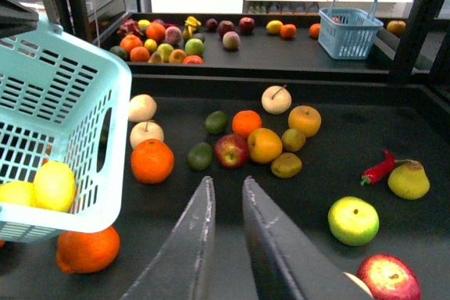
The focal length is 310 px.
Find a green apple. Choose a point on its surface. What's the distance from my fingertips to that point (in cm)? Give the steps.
Where the fingertips would meet: pixel (224, 189), depth ~ 10.0 cm
Green apple: pixel (352, 219), depth ~ 55.1 cm
Forward = object depth - fingertip depth = 55.1 - 10.0 = 45.1 cm
Right of the fingertips ~ 26.4 cm
Down from the fingertips ~ 15.7 cm
Straight-line distance = sqrt(forward**2 + right**2 + down**2) = sqrt(45.1**2 + 26.4**2 + 15.7**2) = 54.6 cm
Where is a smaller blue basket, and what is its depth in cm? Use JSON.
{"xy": [348, 33], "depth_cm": 131.2}
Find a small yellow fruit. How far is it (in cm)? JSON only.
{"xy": [294, 140], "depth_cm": 78.2}
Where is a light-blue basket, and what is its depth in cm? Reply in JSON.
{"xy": [68, 84], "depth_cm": 51.5}
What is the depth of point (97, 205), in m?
0.36
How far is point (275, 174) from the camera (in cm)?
72.3
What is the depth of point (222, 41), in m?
1.57
